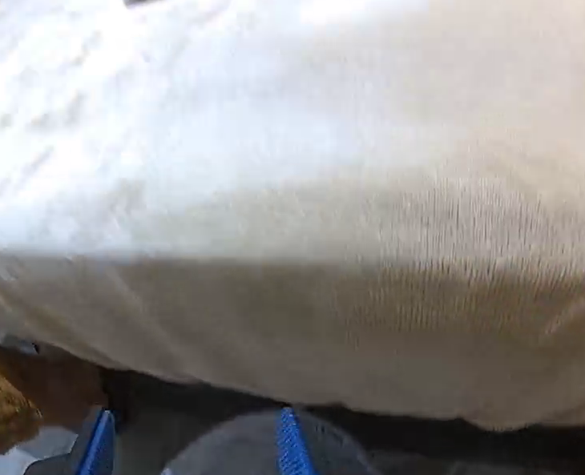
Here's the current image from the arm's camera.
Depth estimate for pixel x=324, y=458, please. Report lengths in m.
0.093

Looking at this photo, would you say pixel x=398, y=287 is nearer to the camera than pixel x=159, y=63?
Yes

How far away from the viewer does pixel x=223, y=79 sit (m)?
0.242

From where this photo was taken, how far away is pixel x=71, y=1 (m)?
0.417

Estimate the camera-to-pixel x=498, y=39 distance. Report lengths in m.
0.201

